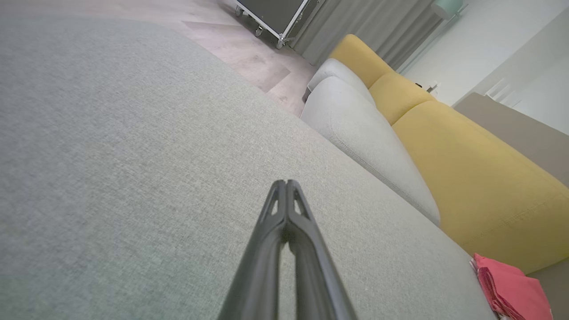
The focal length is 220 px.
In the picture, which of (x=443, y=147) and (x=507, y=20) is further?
(x=507, y=20)

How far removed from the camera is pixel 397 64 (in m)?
3.195

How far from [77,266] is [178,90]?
198 millimetres

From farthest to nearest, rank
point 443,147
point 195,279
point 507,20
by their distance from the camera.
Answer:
1. point 507,20
2. point 443,147
3. point 195,279

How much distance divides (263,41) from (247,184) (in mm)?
2614

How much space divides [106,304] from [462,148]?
1210 mm

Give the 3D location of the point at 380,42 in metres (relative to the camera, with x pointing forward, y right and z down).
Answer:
(3.077, 1.388, -1.840)

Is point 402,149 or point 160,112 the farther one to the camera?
point 402,149

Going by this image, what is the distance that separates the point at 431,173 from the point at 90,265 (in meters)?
1.172

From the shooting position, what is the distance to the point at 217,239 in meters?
0.160

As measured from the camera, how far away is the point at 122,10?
3.379ft

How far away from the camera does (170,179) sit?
6.59 inches

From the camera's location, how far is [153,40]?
30.1cm

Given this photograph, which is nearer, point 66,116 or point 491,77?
point 66,116

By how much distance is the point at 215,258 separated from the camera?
0.151m

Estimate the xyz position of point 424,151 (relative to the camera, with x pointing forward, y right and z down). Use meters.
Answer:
(1.123, 0.734, -0.092)

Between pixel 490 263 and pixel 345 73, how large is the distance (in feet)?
5.923

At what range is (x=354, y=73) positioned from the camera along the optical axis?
100.91 inches

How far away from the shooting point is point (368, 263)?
9.38 inches

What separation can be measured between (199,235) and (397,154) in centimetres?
82.5

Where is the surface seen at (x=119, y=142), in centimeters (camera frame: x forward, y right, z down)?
(16.2, -12.6, -2.1)

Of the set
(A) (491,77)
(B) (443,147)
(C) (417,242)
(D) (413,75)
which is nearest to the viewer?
(C) (417,242)

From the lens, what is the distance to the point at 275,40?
107.93 inches
